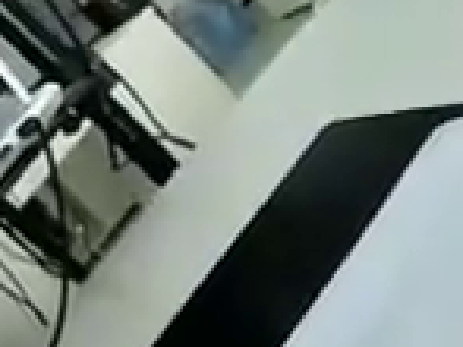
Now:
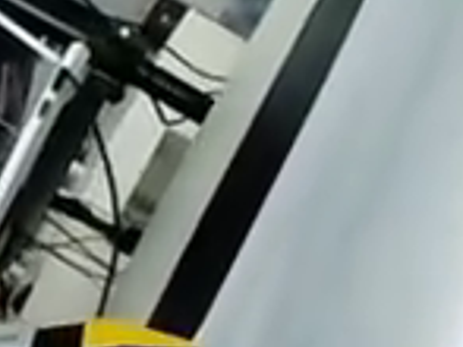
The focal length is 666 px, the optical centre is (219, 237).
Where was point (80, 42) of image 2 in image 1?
[49, 76]
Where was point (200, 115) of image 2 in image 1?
[160, 174]
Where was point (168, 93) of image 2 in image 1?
[126, 136]
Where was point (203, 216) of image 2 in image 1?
[161, 343]
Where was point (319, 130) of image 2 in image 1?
out of view
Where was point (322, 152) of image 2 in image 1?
out of view
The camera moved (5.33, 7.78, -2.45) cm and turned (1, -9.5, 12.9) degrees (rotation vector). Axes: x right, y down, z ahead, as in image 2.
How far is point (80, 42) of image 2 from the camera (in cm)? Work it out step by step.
In image 1: (49, 76)
Lens distortion: too large to triangulate
Depth ≈ 54.5 cm
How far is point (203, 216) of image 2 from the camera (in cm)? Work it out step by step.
In image 1: (161, 343)
Lens distortion: small
Corrected for the turn = (161, 343) rotated by (-1, 9.5, -12.9) degrees = (297, 353)
Parallax in y = 353 - 216 = 137 px
Pixels from centre = 353 - 237 = 116 px
Depth = (focal length * move down - pixels from centre * move ahead) / parallax = (666 * 7.78 - 116 * (-2.45)) / 137 = (5181.48 - (-284.2)) / 137 = 5465.68 / 137 = 39.9 cm
